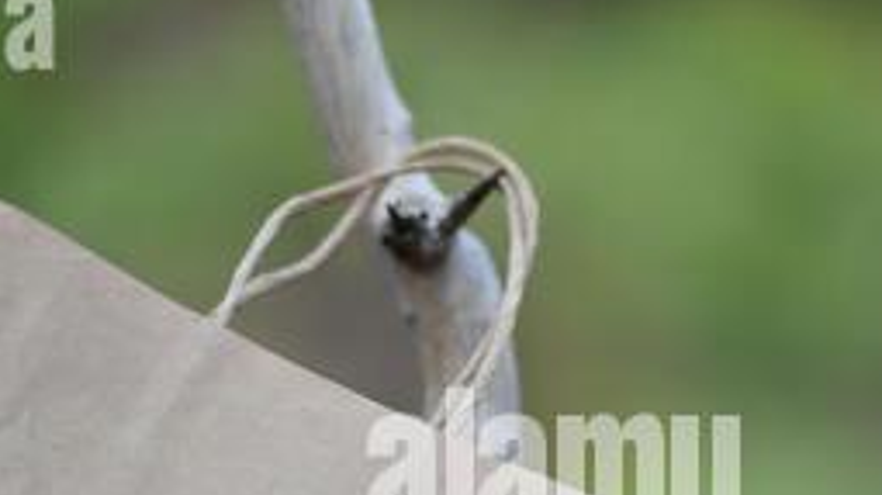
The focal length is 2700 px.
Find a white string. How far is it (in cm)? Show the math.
Position in the image: (364, 202)
Opposite edges: (247, 247), (534, 244)
Apparent span = √((534 - 247)² + (247 - 244)²) = 287 px
Physical span ≈ 8.0 cm
Distance from the camera = focal length × physical span / apparent span = 2700 × 8.0 / 287 = 75.3 cm
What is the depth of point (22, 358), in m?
0.718
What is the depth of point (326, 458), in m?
0.700
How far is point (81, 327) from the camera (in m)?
0.718
